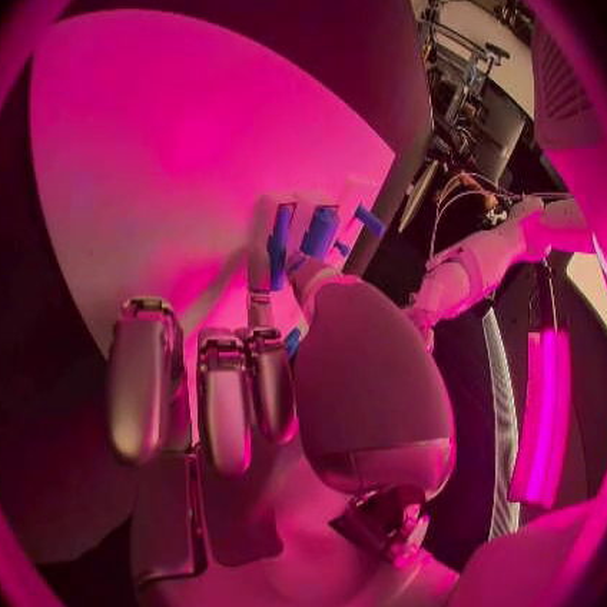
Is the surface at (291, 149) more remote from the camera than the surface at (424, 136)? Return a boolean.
false
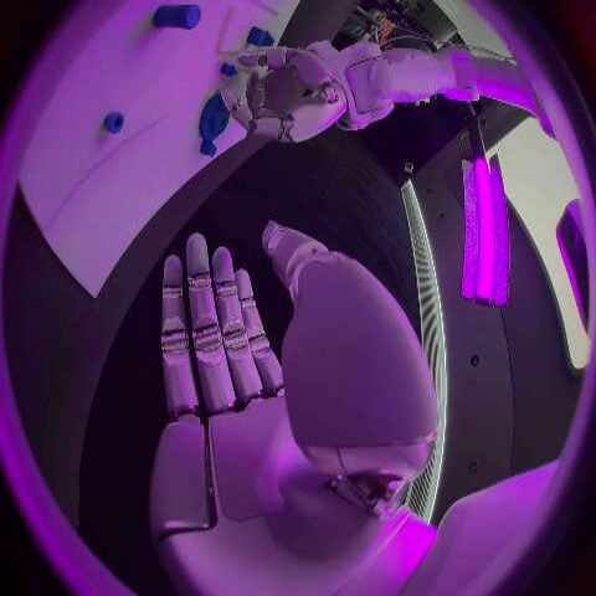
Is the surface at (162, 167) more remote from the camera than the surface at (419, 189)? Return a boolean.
false
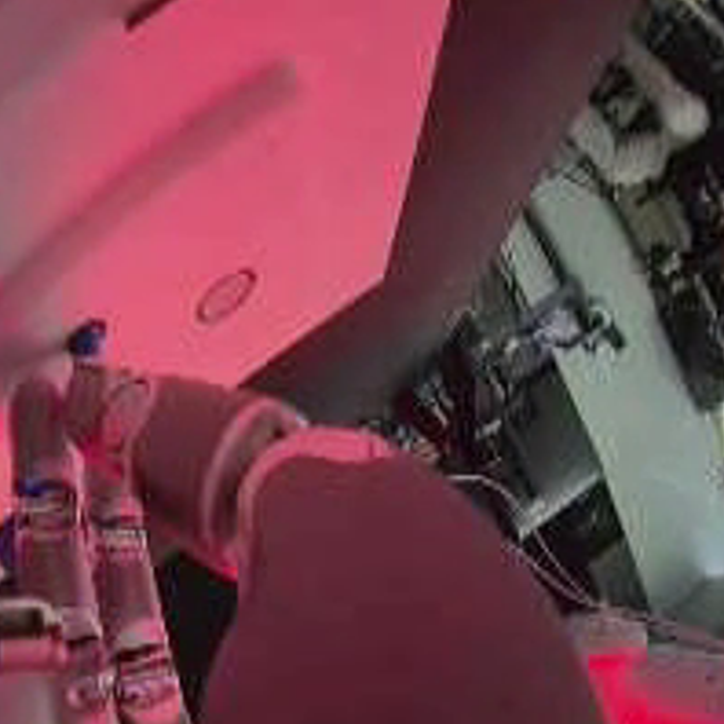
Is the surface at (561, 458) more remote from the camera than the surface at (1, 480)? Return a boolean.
true
